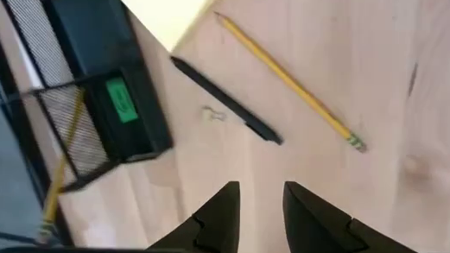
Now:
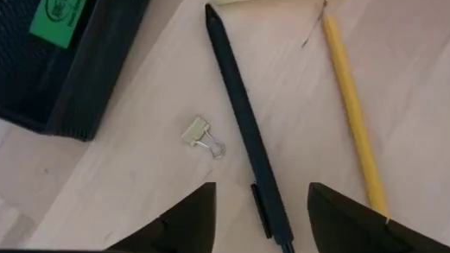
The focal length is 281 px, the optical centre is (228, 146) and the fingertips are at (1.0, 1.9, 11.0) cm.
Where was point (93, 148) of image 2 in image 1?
[177, 148]
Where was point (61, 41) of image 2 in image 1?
[134, 116]
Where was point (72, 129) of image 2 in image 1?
[164, 147]
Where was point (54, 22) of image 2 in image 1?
[126, 111]
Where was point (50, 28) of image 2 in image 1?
[127, 115]
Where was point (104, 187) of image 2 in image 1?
[193, 161]
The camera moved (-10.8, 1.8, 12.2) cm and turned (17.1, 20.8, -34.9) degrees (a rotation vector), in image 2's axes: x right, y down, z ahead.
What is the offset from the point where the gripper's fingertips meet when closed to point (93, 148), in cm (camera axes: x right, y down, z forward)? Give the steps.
Same point in image 1: (177, 148)
Lens distortion: small
Without the rotation = (177, 148) rotated by (-17.1, -20.8, 34.9) degrees = (44, 166)
Shift in x = 44 − 93 = -49 px
Pixels from centre = 44 − 228 = -184 px
Depth = (focal length × move right − pixels from centre × move ahead) ÷ shift = (281 × (-10.8) − (-184) × 12.2) ÷ (-49) = (-3034.8 − (-2244.8)) ÷ (-49) = -790 ÷ (-49) = 16.1 cm
Right of the camera = (x − centre x) × depth ÷ focal length = (93 − 228) × 16.1 ÷ 281 = -7.7 cm
Down from the camera = (y − centre y) × depth ÷ focal length = (148 − 146) × 16.1 ÷ 281 = 0.1 cm
From the fingertips = (right, down, depth) − fingertips = (-7.7, 0.1, 16.1) − (1.0, 1.9, 11.0) = (-8.7, -1.8, 5.1) cm
Between the fingers? no
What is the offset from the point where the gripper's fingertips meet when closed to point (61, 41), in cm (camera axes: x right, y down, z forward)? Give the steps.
Same point in image 1: (134, 116)
Lens distortion: small
Without the rotation = (134, 116) rotated by (-17.1, -20.8, 34.9) degrees = (25, 106)
Shift in y = 106 − 41 = 65 px
Pixels from centre = 106 − 146 = -40 px
Depth = (focal length × move down − pixels from centre × move ahead) ÷ shift = (281 × 1.8 − (-40) × 12.2) ÷ 65 = (505.8 − (-488)) ÷ 65 = 993.8 ÷ 65 = 15.3 cm
Right of the camera = (x − centre x) × depth ÷ focal length = (61 − 228) × 15.3 ÷ 281 = -9.1 cm
Down from the camera = (y − centre y) × depth ÷ focal length = (41 − 146) × 15.3 ÷ 281 = -5.7 cm
From the fingertips = (right, down, depth) − fingertips = (-9.1, -5.7, 15.3) − (1.0, 1.9, 11.0) = (-10.1, -7.6, 4.3) cm
Between the fingers? no
